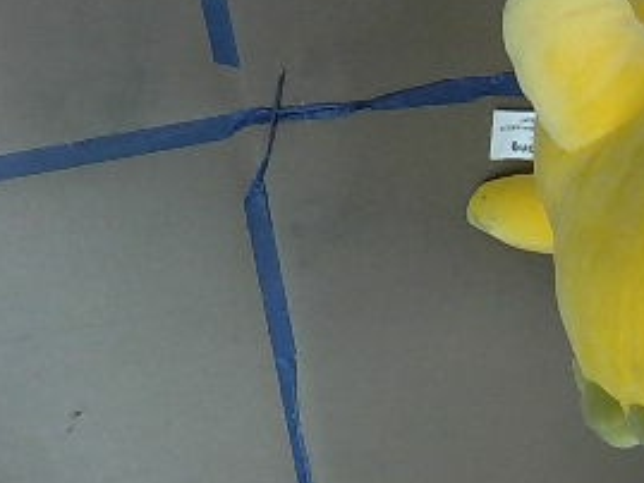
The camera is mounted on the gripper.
The distance from the camera to the point at (252, 202) is 0.464 meters.
The point at (242, 371) has a depth from the camera of 0.476 meters.
From the viewpoint of this photo, the point at (197, 414) is 0.479 meters away.
